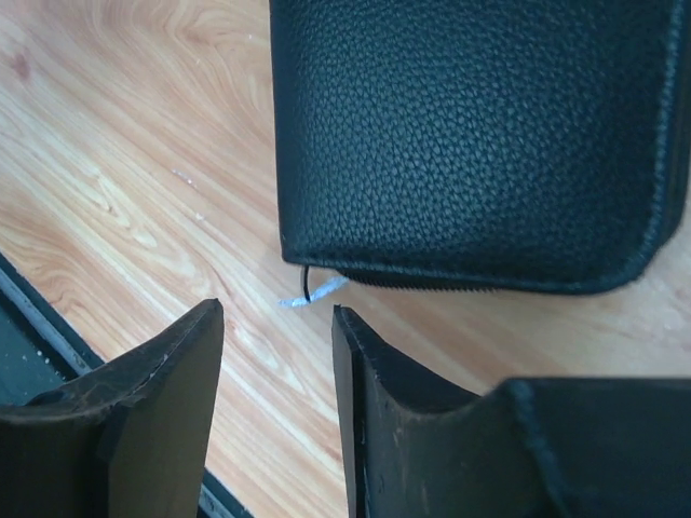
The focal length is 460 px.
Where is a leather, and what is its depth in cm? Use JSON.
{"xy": [485, 118], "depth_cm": 11.8}
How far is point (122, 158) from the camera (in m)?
0.218
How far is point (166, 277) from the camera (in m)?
0.214
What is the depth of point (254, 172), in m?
0.179
